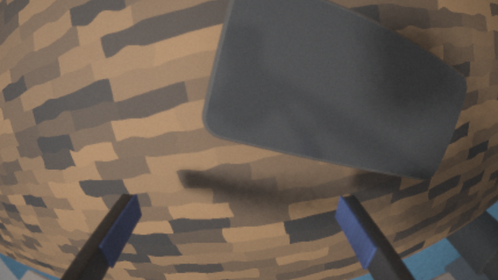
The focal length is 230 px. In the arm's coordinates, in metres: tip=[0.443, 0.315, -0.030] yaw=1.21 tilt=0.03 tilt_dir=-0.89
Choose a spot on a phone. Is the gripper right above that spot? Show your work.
Phone: at (328, 85)
Spot straight below the gripper: (239, 174)
Error right in the image ≈ 0.035 m
Error up in the image ≈ 0.045 m
Image right, in the arm's axes = (cos(yaw), sin(yaw)) = (cos(1.21), sin(1.21)) = (0.353, 0.936)
Image up, in the arm's axes = (-sin(yaw), cos(yaw)) = (-0.936, 0.353)
Move = error right × image right + error up × image up = 0.035 × (0.353, 0.936) + 0.045 × (-0.936, 0.353) = (-0.030, 0.049) m
Target = tip + move = (0.443, 0.315) + (-0.030, 0.049) = (0.413, 0.364) m
Length of the move = √((-0.030)² + 0.049²) = 0.057 m
Lined up (within 0.02 m)? 0.057 ≥ 0.02, so no
